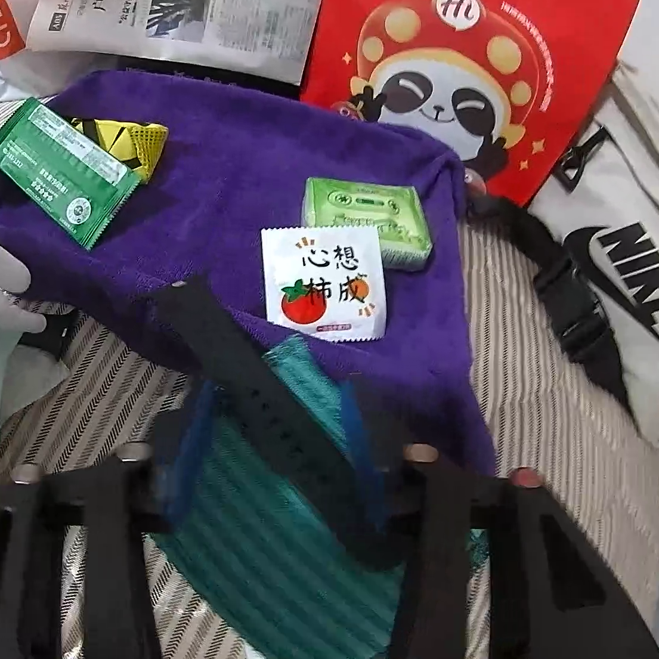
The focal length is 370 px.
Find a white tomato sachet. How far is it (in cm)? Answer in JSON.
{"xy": [323, 284], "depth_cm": 18.6}
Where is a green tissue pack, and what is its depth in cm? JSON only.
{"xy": [365, 218], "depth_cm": 20.3}
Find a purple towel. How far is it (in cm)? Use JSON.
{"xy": [222, 169], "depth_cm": 25.4}
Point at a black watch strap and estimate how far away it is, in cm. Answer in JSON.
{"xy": [210, 331], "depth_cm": 13.5}
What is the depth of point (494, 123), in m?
0.232
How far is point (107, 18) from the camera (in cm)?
24.5
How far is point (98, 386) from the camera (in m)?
0.156
